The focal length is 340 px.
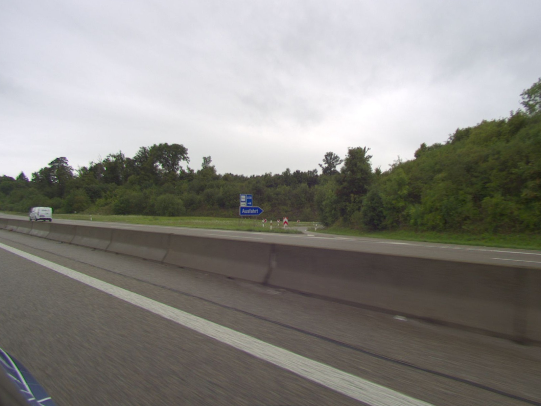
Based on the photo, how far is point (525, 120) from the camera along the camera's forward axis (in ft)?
112

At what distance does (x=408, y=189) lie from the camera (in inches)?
1306

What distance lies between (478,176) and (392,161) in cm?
1674

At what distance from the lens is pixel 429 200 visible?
97.9ft

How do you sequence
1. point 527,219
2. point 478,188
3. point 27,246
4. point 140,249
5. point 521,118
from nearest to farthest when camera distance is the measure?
1. point 140,249
2. point 27,246
3. point 527,219
4. point 478,188
5. point 521,118

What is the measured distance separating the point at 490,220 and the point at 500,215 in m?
0.74

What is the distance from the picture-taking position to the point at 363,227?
36153 millimetres

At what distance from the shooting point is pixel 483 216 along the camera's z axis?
2653cm

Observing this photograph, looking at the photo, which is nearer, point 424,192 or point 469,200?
point 469,200

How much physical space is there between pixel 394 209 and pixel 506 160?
10.4 metres

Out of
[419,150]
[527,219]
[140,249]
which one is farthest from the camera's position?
[419,150]

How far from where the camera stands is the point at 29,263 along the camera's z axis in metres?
9.70

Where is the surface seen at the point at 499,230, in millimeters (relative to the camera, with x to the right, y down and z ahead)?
(16998, 1953, 24246)

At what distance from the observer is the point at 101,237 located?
41.5 ft

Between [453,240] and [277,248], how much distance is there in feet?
60.2

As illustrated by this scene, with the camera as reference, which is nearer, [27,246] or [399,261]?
[399,261]

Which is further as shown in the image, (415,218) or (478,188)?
(415,218)

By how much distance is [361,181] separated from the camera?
44.2 meters

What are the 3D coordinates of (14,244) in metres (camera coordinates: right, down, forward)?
(-11.32, 1.77, 15.47)

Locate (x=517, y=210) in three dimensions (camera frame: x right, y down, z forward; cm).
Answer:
(1769, 51, 2338)

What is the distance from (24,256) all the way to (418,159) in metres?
44.9

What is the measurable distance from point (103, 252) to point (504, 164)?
31.0 m

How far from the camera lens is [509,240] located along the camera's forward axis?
22.9 meters
